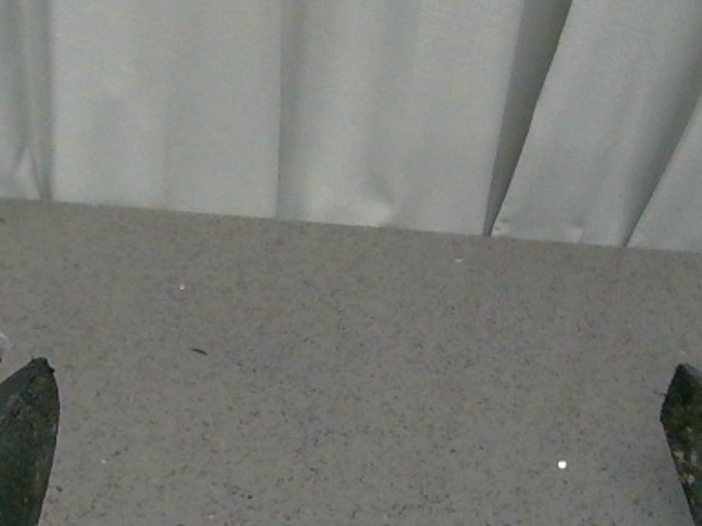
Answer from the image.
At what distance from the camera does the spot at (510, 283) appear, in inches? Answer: 24.0 inches.
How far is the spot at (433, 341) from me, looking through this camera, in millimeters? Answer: 539 millimeters.
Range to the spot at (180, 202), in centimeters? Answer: 65.3 centimeters.
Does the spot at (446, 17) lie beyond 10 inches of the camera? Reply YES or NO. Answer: YES.
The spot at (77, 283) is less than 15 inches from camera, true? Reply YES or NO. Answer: NO.
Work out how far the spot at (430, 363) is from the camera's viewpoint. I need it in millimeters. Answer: 518 millimeters.
